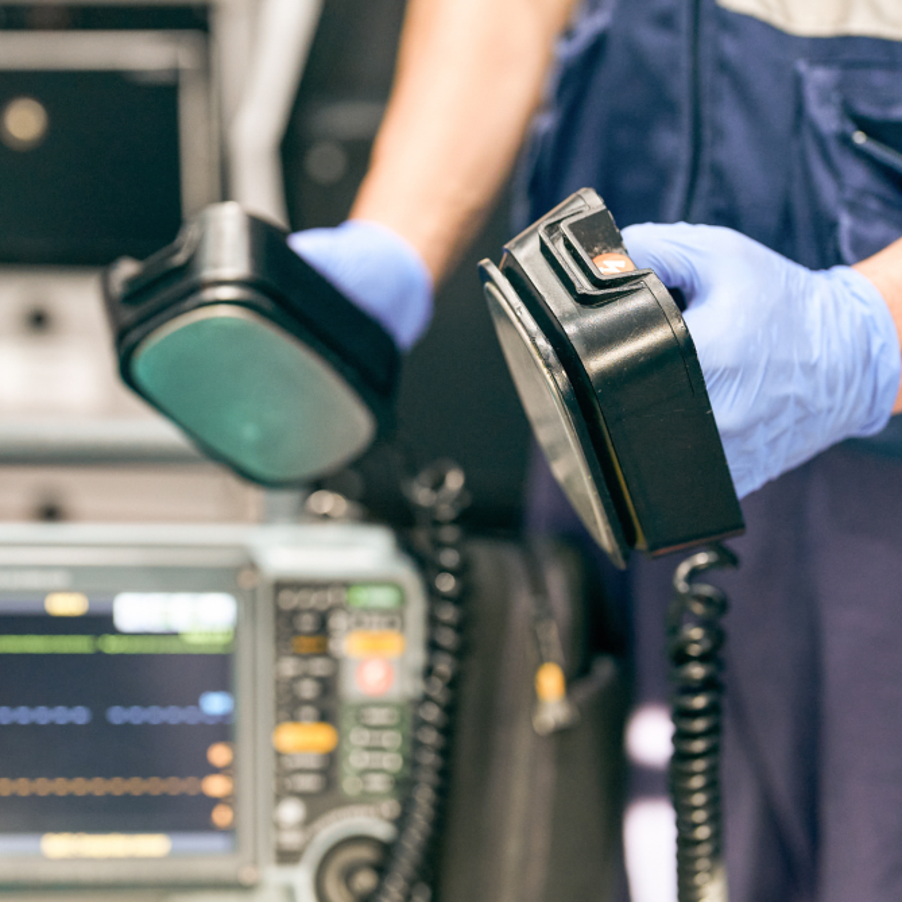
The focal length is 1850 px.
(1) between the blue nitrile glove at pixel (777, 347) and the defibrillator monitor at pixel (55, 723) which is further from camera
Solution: the defibrillator monitor
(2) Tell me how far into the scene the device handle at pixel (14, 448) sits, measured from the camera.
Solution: 92.4 centimeters
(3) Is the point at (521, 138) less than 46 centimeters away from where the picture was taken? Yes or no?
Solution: no
